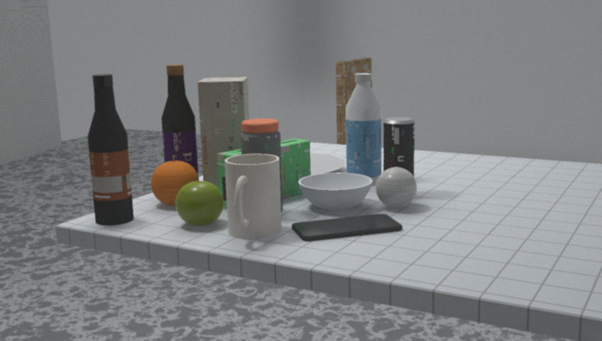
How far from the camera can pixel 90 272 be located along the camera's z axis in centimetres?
323.6

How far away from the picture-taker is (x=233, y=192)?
1028mm

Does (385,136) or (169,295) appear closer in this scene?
(385,136)

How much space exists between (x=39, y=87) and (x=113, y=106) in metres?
5.405

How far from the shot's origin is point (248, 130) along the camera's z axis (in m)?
1.109

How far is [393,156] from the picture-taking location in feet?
3.997

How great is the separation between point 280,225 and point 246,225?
0.063 m

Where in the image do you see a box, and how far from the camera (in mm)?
(221, 119), 1238 mm

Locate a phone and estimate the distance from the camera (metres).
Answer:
(346, 227), 1.049 metres

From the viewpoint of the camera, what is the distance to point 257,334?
2.564m

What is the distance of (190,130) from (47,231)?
286.7 centimetres

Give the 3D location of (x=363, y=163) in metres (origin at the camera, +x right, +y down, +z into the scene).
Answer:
(0.115, -0.012, 1.320)

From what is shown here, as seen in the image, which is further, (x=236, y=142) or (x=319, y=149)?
(x=319, y=149)

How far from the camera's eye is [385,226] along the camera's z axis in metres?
1.051

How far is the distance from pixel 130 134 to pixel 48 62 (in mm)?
1079

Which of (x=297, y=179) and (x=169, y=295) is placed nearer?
(x=297, y=179)

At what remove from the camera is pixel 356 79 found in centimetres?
131.3

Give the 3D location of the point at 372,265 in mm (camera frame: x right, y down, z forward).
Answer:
(91, 121, 916)

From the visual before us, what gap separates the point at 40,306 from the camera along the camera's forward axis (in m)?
2.869
